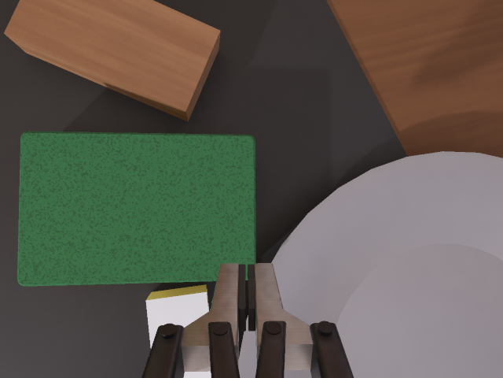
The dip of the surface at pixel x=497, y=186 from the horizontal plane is 15°.
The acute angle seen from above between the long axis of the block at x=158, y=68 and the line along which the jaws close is 23°.
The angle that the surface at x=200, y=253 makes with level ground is 0°.
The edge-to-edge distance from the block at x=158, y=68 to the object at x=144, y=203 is 1.3 centimeters.
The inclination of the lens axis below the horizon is 83°.
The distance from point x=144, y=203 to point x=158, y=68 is 6.8 centimeters.
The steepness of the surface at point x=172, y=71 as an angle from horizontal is 0°.
